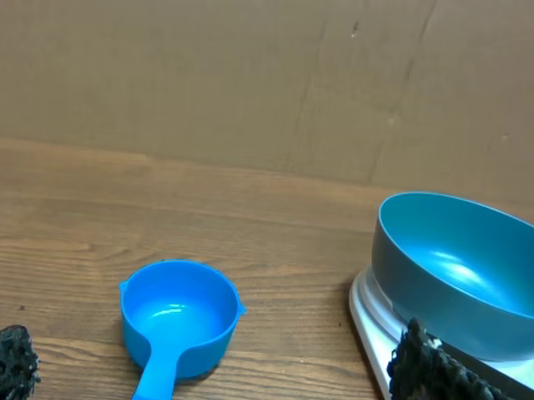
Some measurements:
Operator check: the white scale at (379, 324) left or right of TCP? Right.
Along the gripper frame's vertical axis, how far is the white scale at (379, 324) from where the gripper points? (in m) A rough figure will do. 0.15 m down.
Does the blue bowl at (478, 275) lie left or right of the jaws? Right.
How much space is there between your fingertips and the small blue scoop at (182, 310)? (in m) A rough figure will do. 0.23 m.
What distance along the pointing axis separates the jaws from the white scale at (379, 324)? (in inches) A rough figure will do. 7 in.
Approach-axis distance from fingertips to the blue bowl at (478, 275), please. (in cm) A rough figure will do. 23 cm.
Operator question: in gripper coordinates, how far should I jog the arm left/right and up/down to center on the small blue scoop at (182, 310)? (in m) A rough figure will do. 0.03 m left and 0.14 m down.
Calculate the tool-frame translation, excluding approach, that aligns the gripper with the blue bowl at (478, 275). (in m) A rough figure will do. 0.25 m right and 0.14 m down.
